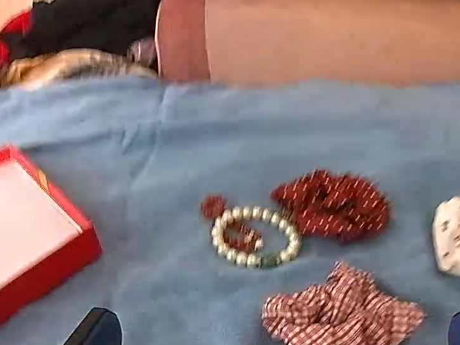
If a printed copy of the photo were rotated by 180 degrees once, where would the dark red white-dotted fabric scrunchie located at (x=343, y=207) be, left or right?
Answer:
left
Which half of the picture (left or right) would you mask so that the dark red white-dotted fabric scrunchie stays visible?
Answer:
left
